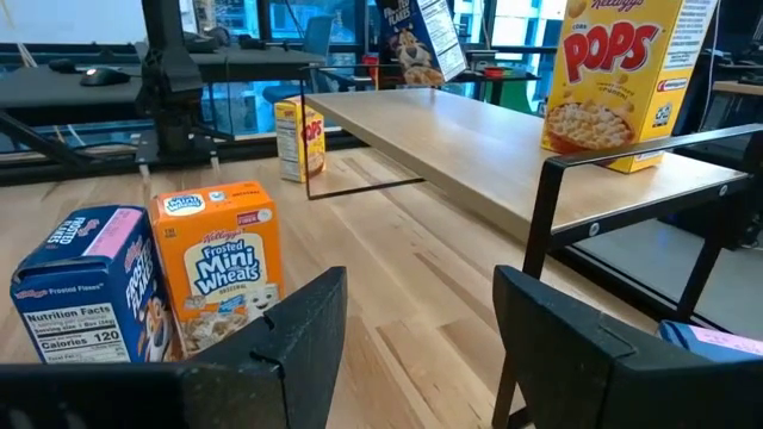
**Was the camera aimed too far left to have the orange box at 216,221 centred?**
no

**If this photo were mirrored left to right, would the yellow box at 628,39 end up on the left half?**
yes

